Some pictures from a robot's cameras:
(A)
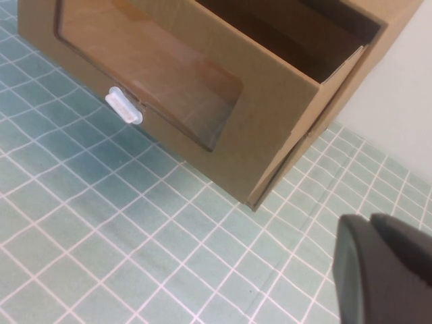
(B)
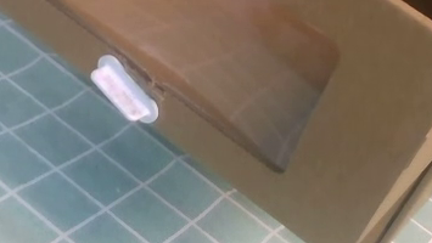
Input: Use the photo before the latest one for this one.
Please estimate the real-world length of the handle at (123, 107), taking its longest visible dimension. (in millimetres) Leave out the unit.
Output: 38
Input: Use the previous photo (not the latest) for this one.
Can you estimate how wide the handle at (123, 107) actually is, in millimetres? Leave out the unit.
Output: 15
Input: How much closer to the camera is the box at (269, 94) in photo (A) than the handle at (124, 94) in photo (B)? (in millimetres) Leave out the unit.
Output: 69
